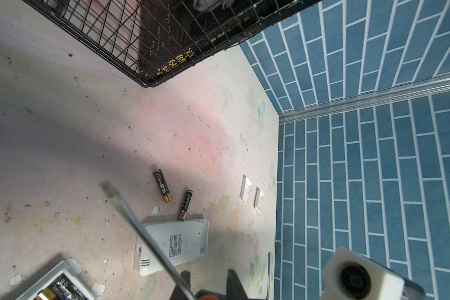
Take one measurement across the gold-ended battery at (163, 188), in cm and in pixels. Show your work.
Physical size ≈ 4.5 cm
Endpoints: (156, 170), (169, 202)
Size in pixels = sqrt((169 - 156)^2 + (202 - 170)^2) = 35 px
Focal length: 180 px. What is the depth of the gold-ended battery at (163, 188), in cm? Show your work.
Depth = focal length * physical size / size in pixels = 180 * 4.5 / 35 = 23.1 cm
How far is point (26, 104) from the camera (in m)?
0.142
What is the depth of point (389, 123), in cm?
57.8
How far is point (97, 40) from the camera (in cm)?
18.3
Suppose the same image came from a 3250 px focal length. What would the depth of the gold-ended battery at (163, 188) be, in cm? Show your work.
Depth = focal length * physical size / size in pixels = 3250 * 4.5 / 35 = 417.9 cm
